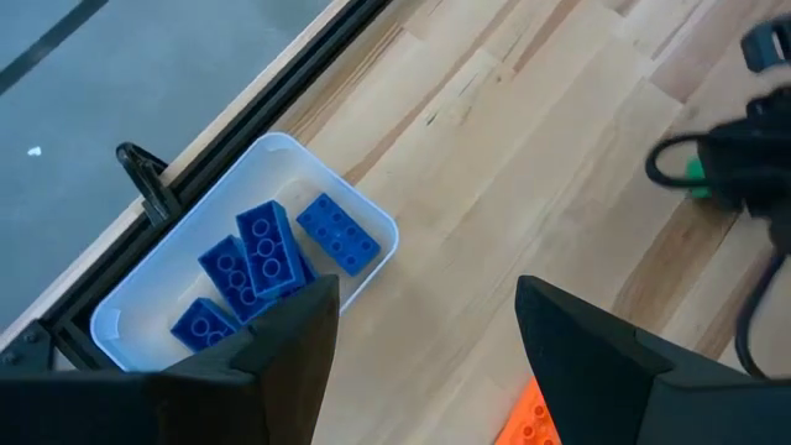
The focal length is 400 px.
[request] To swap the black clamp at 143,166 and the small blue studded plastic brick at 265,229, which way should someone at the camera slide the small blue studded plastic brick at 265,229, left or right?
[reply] Left
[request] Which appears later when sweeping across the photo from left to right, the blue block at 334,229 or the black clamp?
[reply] The blue block
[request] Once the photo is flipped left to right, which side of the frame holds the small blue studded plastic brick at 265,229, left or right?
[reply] Right
